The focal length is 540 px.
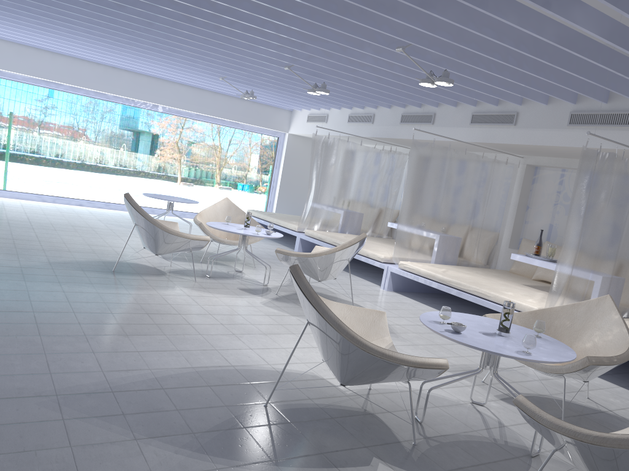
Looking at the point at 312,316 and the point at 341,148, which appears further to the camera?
the point at 341,148

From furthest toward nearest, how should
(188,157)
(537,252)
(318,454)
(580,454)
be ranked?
(188,157) > (537,252) > (318,454) > (580,454)

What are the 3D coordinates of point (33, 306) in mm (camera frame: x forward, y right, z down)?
(3724, -1921, 489)

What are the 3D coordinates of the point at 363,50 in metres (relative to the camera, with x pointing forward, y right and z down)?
(5.17, 0.47, -1.76)

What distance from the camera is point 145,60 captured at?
8151mm

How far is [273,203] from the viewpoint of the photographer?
11457mm

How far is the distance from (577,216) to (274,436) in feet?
11.5

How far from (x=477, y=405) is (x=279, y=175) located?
336 inches

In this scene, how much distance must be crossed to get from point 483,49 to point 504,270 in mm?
3740

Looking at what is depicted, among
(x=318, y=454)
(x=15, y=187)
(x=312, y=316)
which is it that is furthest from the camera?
(x=15, y=187)

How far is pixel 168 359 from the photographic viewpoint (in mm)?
3207

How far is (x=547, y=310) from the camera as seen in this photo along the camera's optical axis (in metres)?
3.95

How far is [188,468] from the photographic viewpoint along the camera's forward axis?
2130 millimetres

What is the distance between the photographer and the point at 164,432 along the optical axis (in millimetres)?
2373

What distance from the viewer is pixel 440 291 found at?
7.09 m

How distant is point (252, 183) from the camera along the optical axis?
509 inches

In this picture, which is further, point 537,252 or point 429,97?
point 429,97

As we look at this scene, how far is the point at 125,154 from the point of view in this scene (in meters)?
11.3

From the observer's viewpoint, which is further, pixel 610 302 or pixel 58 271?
pixel 58 271

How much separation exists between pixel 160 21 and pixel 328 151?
3.58 m

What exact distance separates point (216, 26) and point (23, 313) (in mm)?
3358

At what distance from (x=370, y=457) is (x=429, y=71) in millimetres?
4264

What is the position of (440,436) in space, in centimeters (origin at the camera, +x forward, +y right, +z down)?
(282, 65, 104)
